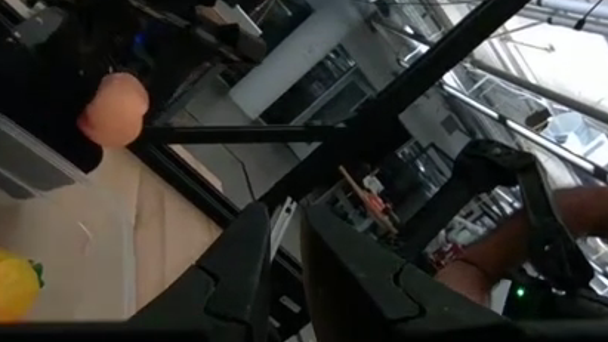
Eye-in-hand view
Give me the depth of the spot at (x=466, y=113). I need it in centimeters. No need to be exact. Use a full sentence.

The spot at (x=466, y=113) sits 531 cm from the camera.

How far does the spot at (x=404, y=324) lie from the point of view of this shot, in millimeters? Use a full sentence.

The spot at (x=404, y=324) appears at a camera distance of 61 mm.

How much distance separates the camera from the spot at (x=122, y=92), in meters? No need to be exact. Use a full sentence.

The distance from the camera to the spot at (x=122, y=92) is 0.31 m.

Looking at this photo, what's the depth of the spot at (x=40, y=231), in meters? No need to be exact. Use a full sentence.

The camera is separated from the spot at (x=40, y=231) by 0.32 m.

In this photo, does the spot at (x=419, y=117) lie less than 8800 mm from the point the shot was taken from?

Yes.

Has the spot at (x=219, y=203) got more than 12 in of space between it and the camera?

Yes.

